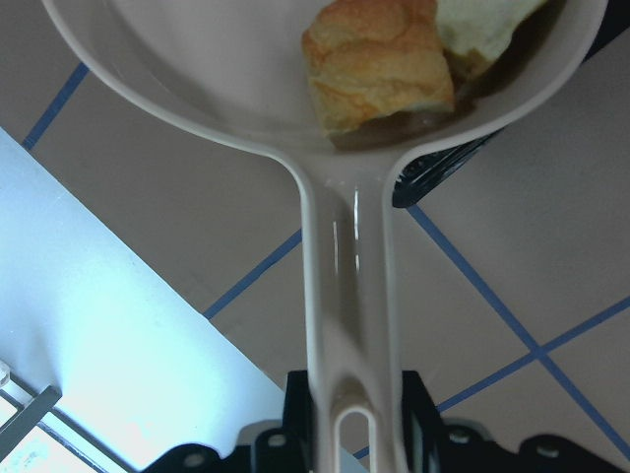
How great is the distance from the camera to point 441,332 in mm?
441

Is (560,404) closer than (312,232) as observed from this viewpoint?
No

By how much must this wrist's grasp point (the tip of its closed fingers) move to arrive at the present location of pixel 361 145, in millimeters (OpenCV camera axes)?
(4, -93, 13)

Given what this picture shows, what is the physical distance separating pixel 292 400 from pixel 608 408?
1.454 ft

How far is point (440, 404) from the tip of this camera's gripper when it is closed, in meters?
0.353

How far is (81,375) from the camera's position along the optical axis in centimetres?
140.4

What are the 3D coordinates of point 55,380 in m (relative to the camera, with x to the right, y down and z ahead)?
(-0.822, 0.447, 1.430)

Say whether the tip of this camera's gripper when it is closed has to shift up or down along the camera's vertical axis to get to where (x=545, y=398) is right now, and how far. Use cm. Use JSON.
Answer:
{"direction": "down", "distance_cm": 10.2}

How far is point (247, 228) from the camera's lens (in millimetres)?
427

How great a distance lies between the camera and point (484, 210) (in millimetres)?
392

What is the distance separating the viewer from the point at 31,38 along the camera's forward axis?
392 millimetres

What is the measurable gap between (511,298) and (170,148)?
1.108 ft

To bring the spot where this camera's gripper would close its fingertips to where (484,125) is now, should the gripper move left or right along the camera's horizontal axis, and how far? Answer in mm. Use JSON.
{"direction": "right", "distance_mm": 48}

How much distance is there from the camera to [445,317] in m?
0.435

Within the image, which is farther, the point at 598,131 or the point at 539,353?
the point at 539,353

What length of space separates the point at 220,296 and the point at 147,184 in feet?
0.423

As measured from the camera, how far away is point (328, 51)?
17.8cm

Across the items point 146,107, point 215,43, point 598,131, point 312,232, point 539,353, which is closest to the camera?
point 312,232

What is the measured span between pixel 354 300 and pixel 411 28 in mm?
105

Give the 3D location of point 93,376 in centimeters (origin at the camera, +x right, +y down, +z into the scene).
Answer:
(-68.8, 42.5, 139.8)

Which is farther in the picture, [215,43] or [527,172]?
[527,172]

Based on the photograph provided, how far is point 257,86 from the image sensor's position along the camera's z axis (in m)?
0.204

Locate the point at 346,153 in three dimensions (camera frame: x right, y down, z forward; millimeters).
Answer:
(10, -30, 160)

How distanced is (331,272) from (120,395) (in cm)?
147.9

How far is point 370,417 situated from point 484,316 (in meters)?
0.320

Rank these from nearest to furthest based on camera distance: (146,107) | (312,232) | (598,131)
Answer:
(312,232) < (146,107) < (598,131)

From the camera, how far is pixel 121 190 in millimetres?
433
